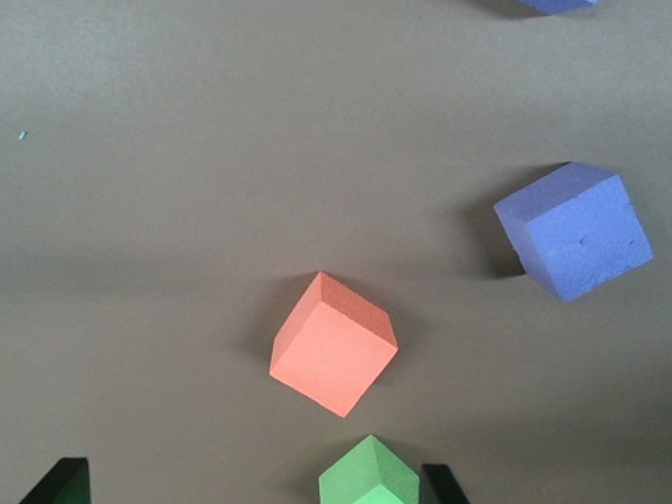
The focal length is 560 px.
Work out how far the spot at (83, 97) is from the spot at (190, 497). (Unit: inches) No need to be exact.
Answer:
13 inches
For this photo, is the spot at (425, 314) or the spot at (636, 237) closer to the camera?
Answer:
the spot at (636, 237)
i need the depth for the spot at (338, 68)
(Unit: inches) No need to be exact.
Answer:
14 inches
Between the spot at (338, 68) and the spot at (564, 83), how far is it? (Unit: inches) No need to be exact.
Answer:
6 inches
